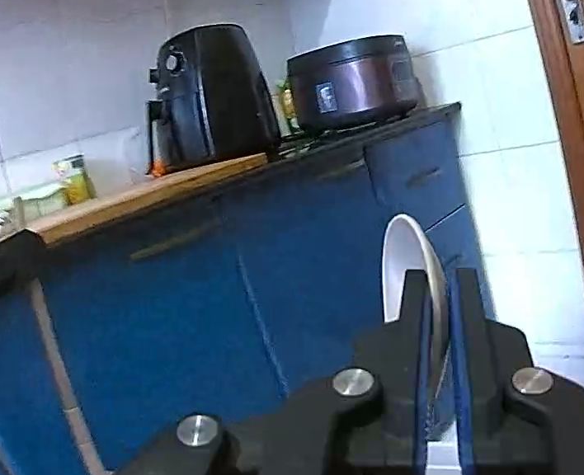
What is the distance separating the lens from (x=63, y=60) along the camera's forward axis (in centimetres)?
107.7

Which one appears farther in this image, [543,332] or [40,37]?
[543,332]

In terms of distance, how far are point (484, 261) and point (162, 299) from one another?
995 millimetres

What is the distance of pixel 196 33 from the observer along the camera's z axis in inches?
37.33

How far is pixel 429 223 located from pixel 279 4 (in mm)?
899

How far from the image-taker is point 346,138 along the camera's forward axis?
951 mm

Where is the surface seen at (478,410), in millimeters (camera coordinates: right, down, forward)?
(30, 31, 79)

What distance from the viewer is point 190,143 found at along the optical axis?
99.8cm

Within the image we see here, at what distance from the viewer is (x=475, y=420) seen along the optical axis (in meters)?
0.078

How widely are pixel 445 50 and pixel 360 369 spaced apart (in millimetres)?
1317

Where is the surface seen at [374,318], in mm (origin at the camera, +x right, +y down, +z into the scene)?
(164, 169, 1032)

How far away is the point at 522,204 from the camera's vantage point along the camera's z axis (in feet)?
4.081

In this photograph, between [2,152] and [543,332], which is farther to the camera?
[543,332]

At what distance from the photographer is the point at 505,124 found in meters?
1.197

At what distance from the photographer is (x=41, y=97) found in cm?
104.6

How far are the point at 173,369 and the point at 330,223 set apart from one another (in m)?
0.407

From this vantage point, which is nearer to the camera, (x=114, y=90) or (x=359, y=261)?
(x=359, y=261)

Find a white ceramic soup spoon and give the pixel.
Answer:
(401, 263)
